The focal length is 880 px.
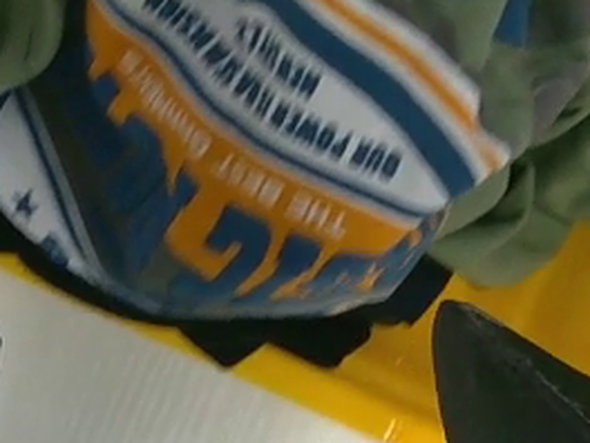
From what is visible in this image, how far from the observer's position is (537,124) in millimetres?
196

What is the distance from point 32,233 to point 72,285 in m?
0.02

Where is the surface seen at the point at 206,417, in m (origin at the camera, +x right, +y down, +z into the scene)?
(-0.032, 0.069, 0.308)

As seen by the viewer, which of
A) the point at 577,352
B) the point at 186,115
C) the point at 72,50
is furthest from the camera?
the point at 577,352

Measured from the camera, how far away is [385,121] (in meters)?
0.17

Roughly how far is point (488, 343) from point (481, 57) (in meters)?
0.07

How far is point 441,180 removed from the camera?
0.17m

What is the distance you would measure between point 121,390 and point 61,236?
11.4 centimetres

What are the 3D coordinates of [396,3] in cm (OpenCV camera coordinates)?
(1.9, -4.1, 16.8)

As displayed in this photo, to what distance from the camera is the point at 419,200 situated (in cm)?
17.7

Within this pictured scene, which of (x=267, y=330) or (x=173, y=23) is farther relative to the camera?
(x=267, y=330)

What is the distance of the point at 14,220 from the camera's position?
22.7cm

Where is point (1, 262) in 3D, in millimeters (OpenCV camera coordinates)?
(-81, 11, 234)

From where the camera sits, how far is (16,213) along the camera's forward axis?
205 millimetres

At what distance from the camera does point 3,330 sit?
29.6cm

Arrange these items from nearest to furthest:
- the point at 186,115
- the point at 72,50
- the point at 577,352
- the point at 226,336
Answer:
1. the point at 186,115
2. the point at 72,50
3. the point at 226,336
4. the point at 577,352

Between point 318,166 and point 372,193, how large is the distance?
1.2 cm

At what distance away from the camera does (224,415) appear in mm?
309

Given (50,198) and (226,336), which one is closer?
(50,198)

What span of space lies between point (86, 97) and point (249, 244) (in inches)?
2.07

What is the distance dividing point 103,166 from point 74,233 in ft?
0.06

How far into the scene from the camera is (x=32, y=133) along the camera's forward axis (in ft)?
0.66
